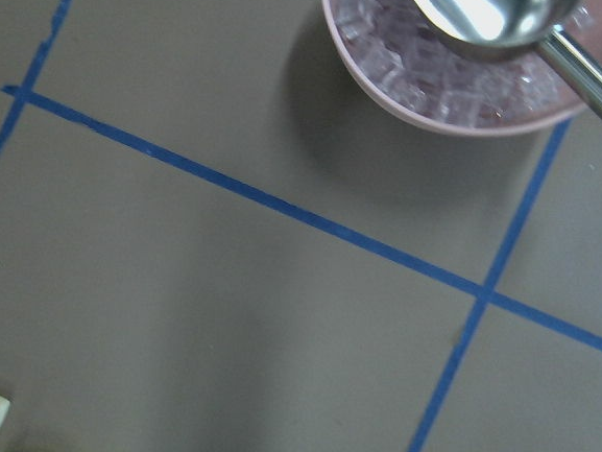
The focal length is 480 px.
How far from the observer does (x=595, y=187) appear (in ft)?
1.247

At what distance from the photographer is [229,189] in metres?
0.384

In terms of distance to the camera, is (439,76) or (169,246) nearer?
(439,76)

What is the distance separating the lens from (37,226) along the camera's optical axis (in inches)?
15.17

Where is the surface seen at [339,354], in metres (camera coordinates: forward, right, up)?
(0.382, 0.031, -0.102)

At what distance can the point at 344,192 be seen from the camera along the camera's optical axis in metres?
0.383

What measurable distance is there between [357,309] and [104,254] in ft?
0.675

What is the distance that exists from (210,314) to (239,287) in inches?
1.25

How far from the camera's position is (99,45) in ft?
1.266

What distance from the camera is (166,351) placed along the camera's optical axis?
0.383 m

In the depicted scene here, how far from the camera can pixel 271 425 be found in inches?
15.04

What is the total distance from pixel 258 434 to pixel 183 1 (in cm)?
35.0

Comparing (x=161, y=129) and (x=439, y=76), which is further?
(x=161, y=129)

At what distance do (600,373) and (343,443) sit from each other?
209mm

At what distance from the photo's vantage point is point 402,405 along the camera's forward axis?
0.381m

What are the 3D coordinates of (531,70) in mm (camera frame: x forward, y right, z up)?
(325, 156, 105)

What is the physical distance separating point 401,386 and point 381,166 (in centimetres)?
17.5

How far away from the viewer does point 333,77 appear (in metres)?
0.383

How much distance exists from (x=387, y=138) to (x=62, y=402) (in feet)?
1.095

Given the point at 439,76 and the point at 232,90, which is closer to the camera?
the point at 439,76

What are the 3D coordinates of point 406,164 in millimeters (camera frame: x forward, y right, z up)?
(382, 83, 49)
